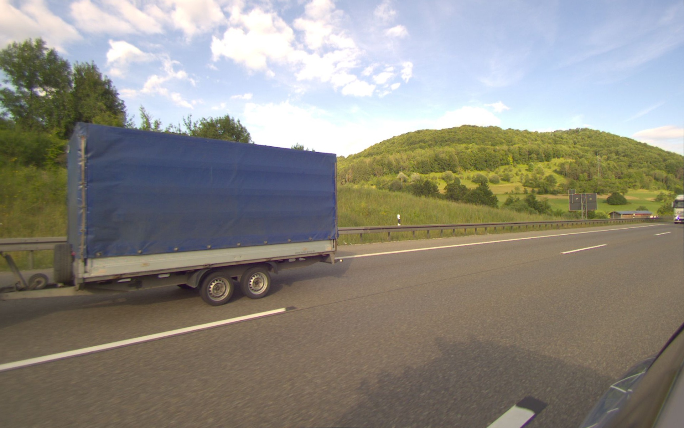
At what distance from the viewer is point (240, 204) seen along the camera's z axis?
5.68 metres

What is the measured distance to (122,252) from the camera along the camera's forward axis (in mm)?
5062

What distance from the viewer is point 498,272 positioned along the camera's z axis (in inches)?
334

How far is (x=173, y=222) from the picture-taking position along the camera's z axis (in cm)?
502

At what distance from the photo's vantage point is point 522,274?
8.27m

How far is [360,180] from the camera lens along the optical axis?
29393 mm

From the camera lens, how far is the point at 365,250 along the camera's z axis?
12626 mm

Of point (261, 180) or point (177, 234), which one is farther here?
point (261, 180)

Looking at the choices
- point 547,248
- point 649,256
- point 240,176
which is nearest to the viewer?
point 240,176

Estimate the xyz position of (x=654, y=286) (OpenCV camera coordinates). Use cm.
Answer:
(619, 144, 690)

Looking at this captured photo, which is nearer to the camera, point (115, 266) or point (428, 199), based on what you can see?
point (115, 266)

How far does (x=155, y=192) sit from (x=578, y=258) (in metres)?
11.8

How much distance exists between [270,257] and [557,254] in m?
10.6

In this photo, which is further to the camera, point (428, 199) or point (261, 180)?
point (428, 199)

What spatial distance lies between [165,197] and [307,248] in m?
2.59

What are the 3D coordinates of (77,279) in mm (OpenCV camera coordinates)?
(-3691, 942, 5017)

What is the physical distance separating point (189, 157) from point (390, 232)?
1409cm

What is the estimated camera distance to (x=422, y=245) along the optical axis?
1455cm

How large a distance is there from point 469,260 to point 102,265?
8.87 m

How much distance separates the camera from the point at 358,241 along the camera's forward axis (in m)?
16.5

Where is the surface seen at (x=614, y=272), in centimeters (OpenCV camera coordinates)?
(674, 146, 861)

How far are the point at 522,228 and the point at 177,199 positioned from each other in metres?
28.0

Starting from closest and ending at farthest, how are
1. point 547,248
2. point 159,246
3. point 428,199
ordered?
point 159,246 → point 547,248 → point 428,199
